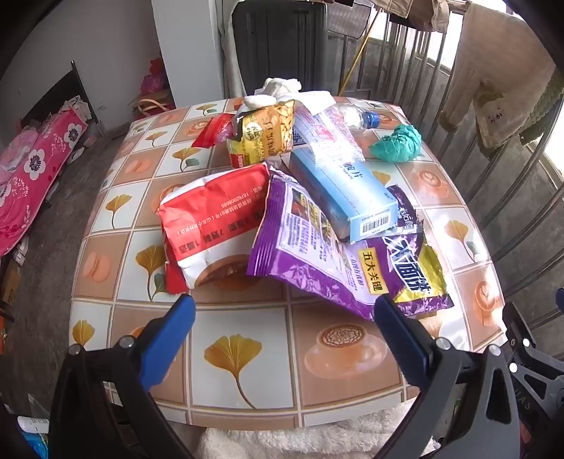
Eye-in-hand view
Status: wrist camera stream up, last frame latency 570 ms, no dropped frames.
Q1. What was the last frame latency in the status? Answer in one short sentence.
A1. The last frame latency was 570 ms.

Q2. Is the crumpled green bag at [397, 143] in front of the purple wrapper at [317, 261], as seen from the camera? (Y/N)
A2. N

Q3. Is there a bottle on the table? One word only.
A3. Yes

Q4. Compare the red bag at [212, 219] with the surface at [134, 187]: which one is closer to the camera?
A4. the red bag at [212, 219]

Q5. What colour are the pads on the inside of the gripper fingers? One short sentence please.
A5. The gripper finger pads are blue.

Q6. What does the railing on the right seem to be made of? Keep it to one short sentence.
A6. The railing looks like it's made of metal.

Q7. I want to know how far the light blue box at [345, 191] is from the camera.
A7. 8.3 in

